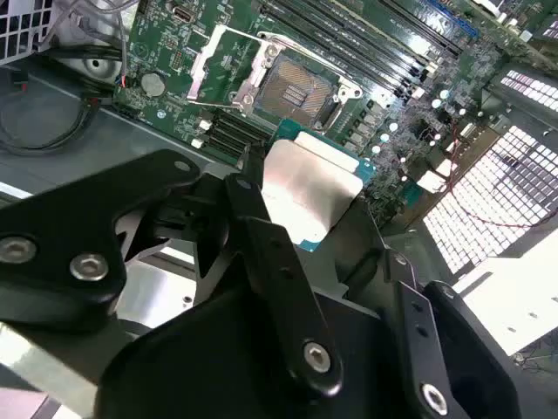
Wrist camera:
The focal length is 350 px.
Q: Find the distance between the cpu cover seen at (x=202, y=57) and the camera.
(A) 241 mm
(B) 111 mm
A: A
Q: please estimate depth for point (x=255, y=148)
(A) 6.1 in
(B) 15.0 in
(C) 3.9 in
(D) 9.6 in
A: A
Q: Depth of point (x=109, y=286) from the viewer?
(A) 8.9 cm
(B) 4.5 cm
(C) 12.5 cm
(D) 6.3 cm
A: D
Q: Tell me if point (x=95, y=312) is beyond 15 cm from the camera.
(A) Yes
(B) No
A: B
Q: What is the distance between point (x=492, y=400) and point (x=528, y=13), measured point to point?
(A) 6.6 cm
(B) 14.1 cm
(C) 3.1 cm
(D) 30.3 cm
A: D
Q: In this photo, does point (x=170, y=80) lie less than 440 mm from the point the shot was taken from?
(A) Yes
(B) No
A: A
